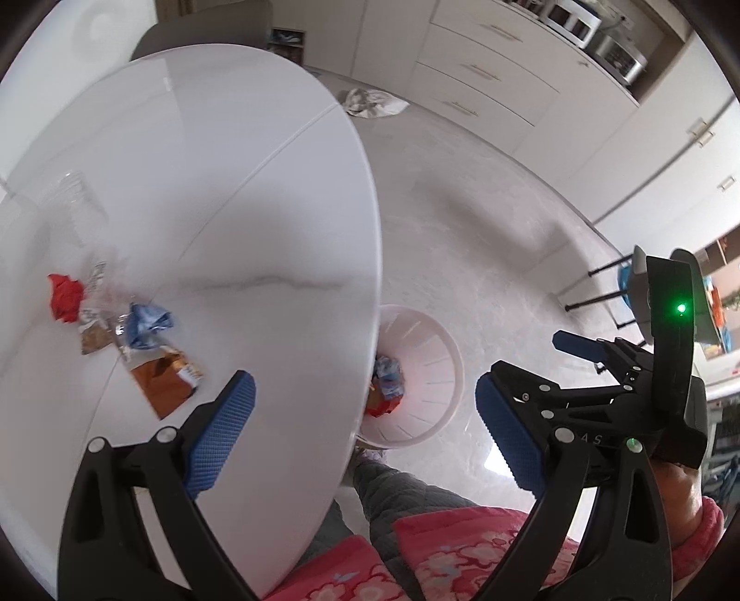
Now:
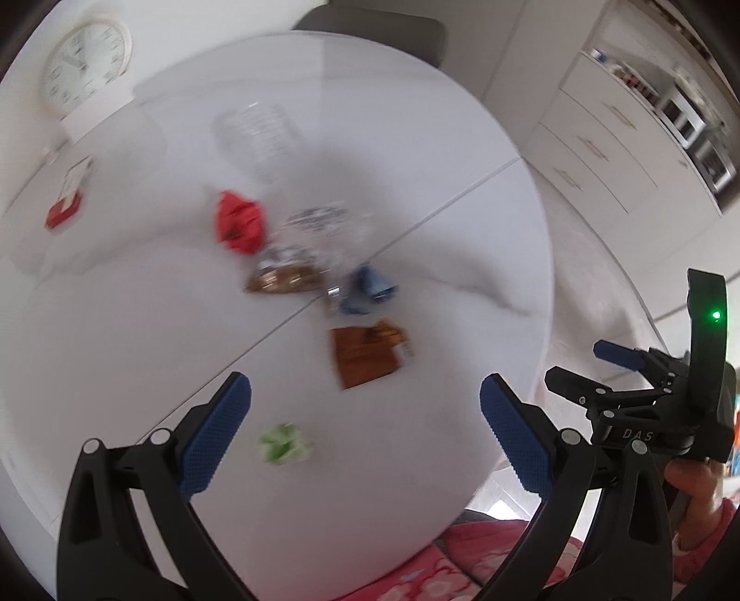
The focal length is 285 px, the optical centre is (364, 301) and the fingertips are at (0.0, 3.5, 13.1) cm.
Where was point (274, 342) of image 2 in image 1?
[110, 390]
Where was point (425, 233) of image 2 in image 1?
[206, 240]
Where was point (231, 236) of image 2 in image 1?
[59, 312]
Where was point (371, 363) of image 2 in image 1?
[170, 391]
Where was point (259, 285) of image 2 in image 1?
[86, 346]
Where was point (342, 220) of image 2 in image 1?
[103, 273]
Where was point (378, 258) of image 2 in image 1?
[165, 286]
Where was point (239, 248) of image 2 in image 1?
[69, 319]
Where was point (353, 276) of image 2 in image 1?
[131, 317]
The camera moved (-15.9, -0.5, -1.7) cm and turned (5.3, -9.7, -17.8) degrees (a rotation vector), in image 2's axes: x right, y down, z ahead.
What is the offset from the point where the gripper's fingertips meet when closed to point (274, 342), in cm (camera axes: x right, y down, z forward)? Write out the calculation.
In image 1: (110, 390)
Lens distortion: too large to triangulate
Depth by eye: about 23.8 cm
Right of the camera: about -7.8 cm
Down from the camera: about 3.6 cm
Offset = (right, down, depth) - fingertips = (-7.8, 3.6, 23.8) - (0.0, 3.5, 13.1) = (-7.8, 0.1, 10.7) cm
Would the fingertips close on that exact spot? no
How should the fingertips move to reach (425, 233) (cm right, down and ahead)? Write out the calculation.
In image 1: (206, 240)
Lens distortion: too large to triangulate
Depth by eye: about 29.8 cm
Right of the camera: about 6.6 cm
Down from the camera: about -7.4 cm
Offset = (right, down, depth) - fingertips = (6.6, -7.4, 29.8) - (0.0, 3.5, 13.1) = (6.6, -10.9, 16.7) cm
Would the fingertips close on that exact spot? no
